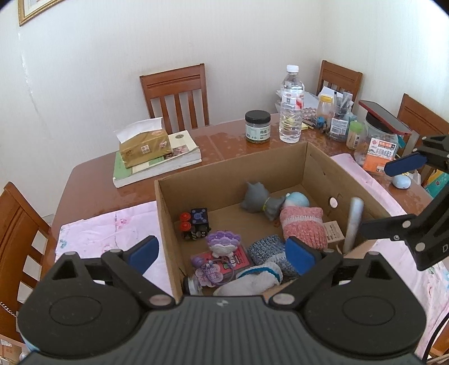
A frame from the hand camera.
Prompt: To bring the pink floral cloth near (x=122, y=228) to the small jar near (x=258, y=126), should the robot move it toward the left or the right side of the image?
Response: right

Prompt: Compared to the pink floral cloth near (x=122, y=228), does the cardboard box near (x=297, y=168) lie to the left or the right in this wrist-camera image?
Response: right

Prompt: What 3D move in camera directions (left/right, up/down, forward/back) takes the cardboard box near (x=297, y=168) to the position of the grey soft toy near (x=258, y=200)?
Response: left by 8.6cm, down by 6.2cm, back by 3.7cm

Prompt: Is the small jar near (x=258, y=126) over 15cm wide?
Response: no

Prompt: In camera depth, does carrying the small jar near (x=258, y=126) to the grey soft toy near (x=258, y=200) take it farther from the lens or closer to the lens?
Response: closer

Prompt: If someone slid the grey soft toy near (x=258, y=200) over to the small jar near (x=258, y=126), would it travel up or down in the frame?
Response: up

